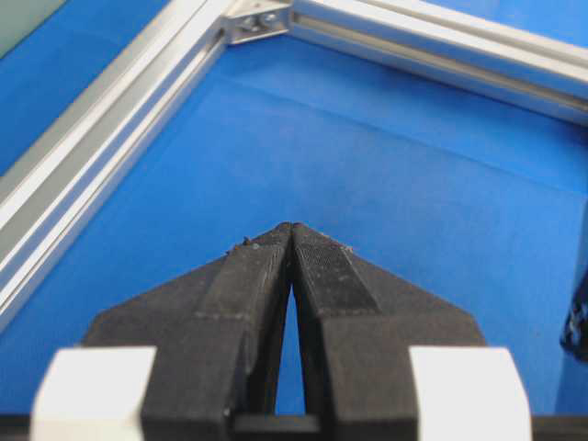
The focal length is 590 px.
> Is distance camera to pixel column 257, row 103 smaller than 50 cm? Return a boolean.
true
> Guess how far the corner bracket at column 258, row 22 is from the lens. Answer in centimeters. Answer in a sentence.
It's 34.4 cm away.
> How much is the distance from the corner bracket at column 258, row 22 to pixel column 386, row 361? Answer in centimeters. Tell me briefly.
Somewhere around 30.7 cm.
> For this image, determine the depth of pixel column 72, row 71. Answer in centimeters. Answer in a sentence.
I'd estimate 32.6 cm.
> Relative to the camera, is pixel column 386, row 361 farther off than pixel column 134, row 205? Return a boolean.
false
